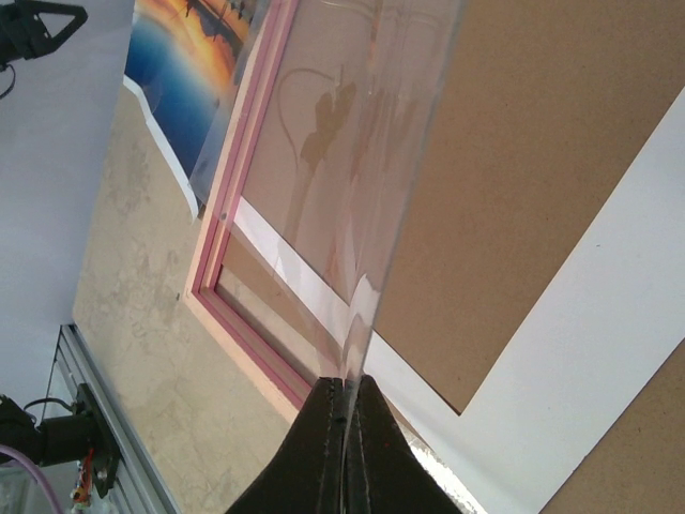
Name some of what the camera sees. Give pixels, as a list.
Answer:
- clear pane (353, 161)

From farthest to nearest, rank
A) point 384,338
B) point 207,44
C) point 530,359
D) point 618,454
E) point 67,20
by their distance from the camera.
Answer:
point 67,20, point 207,44, point 384,338, point 530,359, point 618,454

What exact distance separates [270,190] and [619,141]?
254 millimetres

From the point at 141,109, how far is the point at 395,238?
1.788ft

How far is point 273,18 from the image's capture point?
0.377 meters

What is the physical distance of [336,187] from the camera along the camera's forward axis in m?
0.293

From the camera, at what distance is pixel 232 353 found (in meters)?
0.334

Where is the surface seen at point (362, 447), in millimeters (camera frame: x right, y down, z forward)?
(3, 30, 65)

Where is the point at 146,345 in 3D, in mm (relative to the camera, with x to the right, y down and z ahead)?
(-244, 112, 517)

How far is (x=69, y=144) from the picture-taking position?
75.2 cm

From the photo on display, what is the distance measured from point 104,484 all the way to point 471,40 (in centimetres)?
64.8

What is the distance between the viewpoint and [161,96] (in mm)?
578

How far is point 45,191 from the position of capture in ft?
2.453

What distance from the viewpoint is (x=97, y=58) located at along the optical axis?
74.8 centimetres

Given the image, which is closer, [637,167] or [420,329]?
[637,167]

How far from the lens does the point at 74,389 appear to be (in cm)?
71.3

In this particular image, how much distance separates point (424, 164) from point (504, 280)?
8.4cm

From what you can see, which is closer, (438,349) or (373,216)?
(438,349)
